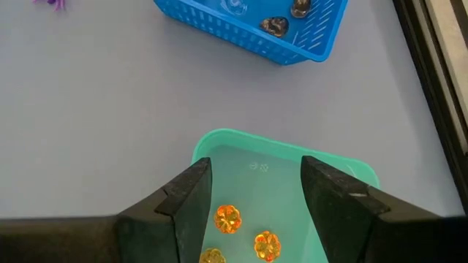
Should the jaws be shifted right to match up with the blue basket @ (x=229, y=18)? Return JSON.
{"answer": false}
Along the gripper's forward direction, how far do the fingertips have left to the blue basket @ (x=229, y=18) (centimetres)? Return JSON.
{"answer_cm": 8.6}
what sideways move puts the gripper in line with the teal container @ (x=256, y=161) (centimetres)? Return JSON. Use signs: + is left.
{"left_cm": -1.0}
